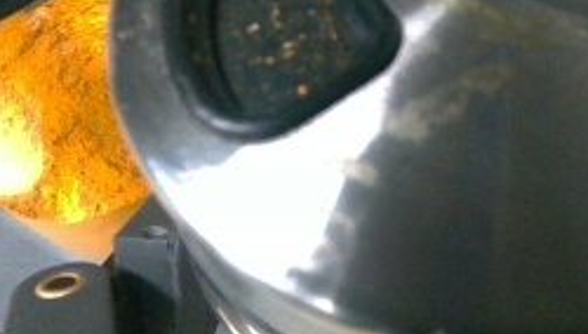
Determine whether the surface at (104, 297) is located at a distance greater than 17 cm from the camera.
No
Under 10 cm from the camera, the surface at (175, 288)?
Yes
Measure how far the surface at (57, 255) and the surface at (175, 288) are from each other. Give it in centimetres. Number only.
7
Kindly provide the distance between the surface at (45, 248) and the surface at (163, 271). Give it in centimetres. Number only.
8
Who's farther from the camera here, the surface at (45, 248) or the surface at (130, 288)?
surface at (45, 248)
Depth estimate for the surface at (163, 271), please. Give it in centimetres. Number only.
8
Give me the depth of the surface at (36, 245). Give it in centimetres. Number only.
14
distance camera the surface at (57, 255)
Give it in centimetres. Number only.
14
